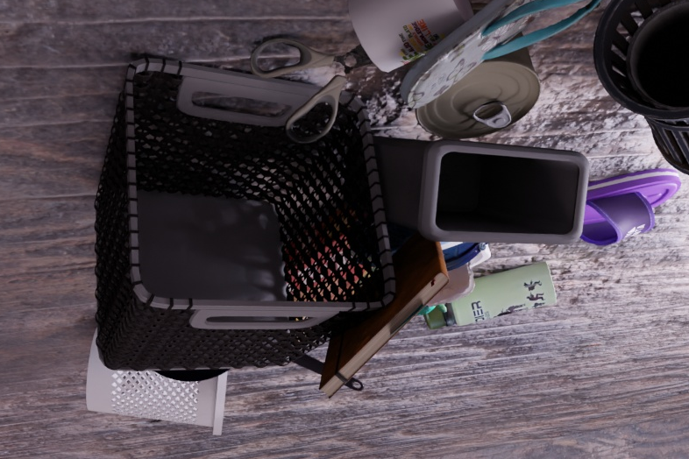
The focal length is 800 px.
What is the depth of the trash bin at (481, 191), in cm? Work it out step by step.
Edge pixels: (381, 188), (585, 197)
Actual span parallel to the image plane ≈ 22.4 cm
Span in pixels = √((585 - 381)² + (197 - 188)²) = 204 px
Depth = focal length × actual span / span in pixels = 800 × 22.4 / 204 = 87.8 cm
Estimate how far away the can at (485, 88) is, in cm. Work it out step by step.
Edge pixels: (424, 129), (530, 55)
Actual span parallel to the image plane ≈ 13.1 cm
Span in pixels = √((530 - 424)² + (129 - 55)²) = 129 px
Depth = focal length × actual span / span in pixels = 800 × 13.1 / 129 = 81.2 cm
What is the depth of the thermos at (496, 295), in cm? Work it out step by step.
Edge pixels: (420, 314), (553, 281)
Actual span parallel to the image plane ≈ 23.8 cm
Span in pixels = √((553 - 420)² + (314 - 281)²) = 137 px
Depth = focal length × actual span / span in pixels = 800 × 23.8 / 137 = 139.0 cm
